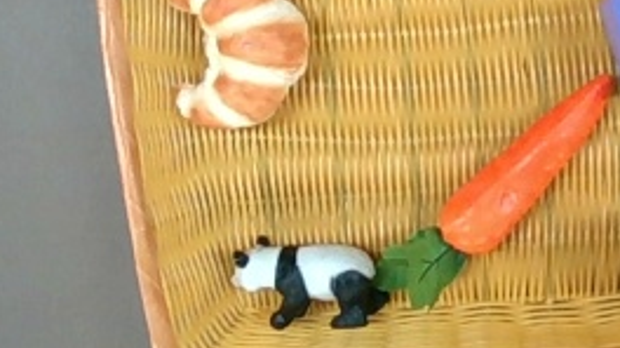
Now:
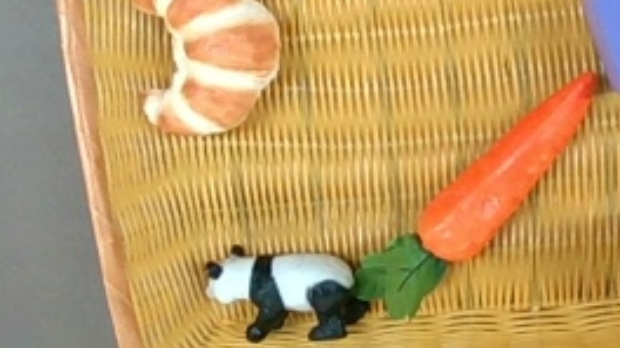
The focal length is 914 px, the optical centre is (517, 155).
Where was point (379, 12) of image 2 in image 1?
[403, 13]
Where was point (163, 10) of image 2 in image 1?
[197, 8]
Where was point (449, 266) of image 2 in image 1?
[467, 259]
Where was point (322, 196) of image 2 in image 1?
[346, 190]
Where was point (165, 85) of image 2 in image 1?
[197, 80]
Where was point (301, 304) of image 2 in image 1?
[324, 293]
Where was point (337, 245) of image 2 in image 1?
[358, 237]
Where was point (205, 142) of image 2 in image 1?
[233, 135]
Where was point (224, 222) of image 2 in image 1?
[250, 213]
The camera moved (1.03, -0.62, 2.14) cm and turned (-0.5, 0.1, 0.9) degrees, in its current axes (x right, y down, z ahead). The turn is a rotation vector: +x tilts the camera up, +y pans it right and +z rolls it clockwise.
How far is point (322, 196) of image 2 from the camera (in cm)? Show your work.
In image 1: (346, 190)
Lens distortion: small
Without the rotation = (346, 190) rotated by (0.5, -0.1, -0.9) degrees = (345, 185)
Disparity in x = 345 - 322 = 23 px
Pixels from centre = 345 - 517 = -172 px
Depth = (focal length * move right - pixels from centre * move ahead) / disparity = (914 * 1.03 - (-172) * 2.14) / 23 = (941.42 - (-368.08)) / 23 = 1309.5 / 23 = 56.9 cm
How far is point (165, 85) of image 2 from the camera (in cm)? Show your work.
In image 1: (197, 80)
Lens distortion: small
Without the rotation = (197, 80) rotated by (0.5, -0.1, -0.9) degrees = (194, 77)
Disparity in x = 194 - 165 = 29 px
Pixels from centre = 194 - 517 = -323 px
Depth = (focal length * move right - pixels from centre * move ahead) / disparity = (914 * 1.03 - (-323) * 2.14) / 29 = (941.42 - (-691.22)) / 29 = 1632.64 / 29 = 56.3 cm
